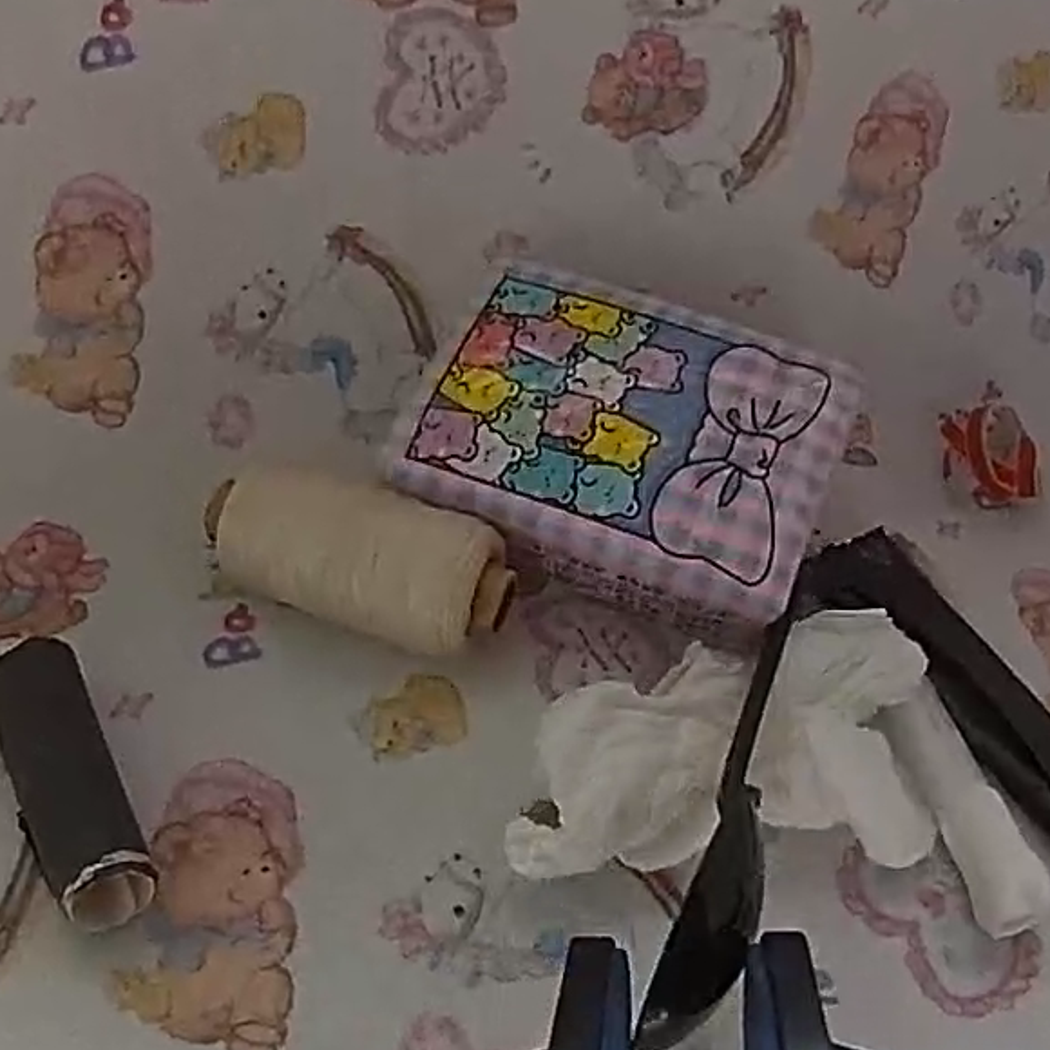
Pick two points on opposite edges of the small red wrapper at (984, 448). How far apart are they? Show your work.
True size ≈ 2.6 cm
Endpoints: (966, 408), (1013, 508)
Size in the image = √((1013 - 966)² + (508 - 408)²) = 110 px
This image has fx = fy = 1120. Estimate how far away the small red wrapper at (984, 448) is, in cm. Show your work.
Distance = focal length · true size / size in the image = 1120 · 2.6 / 110 = 26.5 cm
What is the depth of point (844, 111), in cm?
21.4
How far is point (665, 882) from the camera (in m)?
0.17
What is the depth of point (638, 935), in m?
0.16
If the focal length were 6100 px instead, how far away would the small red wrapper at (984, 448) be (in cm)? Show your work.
Distance = focal length · true size / size in the image = 6100 · 2.6 / 110 = 144.2 cm
